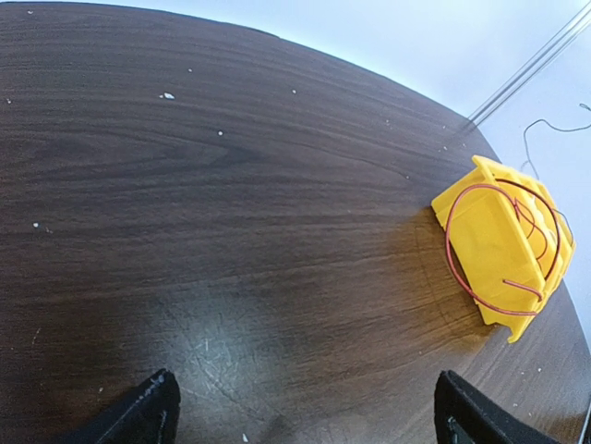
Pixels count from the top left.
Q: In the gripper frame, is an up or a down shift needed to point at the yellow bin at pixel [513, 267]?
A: down
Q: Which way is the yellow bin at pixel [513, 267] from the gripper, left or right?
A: right
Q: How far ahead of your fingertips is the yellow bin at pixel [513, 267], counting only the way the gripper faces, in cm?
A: 14.4
